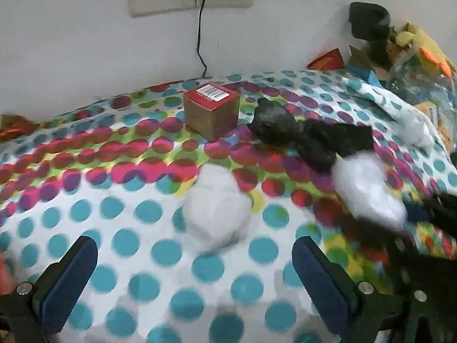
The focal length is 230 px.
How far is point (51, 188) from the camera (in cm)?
22.0
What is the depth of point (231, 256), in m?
0.171
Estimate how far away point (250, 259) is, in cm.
16.9
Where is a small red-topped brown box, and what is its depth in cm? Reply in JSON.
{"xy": [210, 114], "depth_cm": 22.2}
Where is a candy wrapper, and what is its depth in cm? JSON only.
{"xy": [12, 131], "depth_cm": 27.5}
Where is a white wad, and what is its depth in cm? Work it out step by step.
Location: (217, 206)
Edge pixels: (183, 217), (247, 195)
Size in the image = sqrt((247 - 183)^2 + (217 - 195)^2) = 68 px
Real size ≈ 5.1 cm
Distance from the camera = focal length * real size / size in the image = 230 * 5.1 / 68 = 17.2 cm
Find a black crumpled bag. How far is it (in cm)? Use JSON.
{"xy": [301, 132], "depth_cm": 21.2}
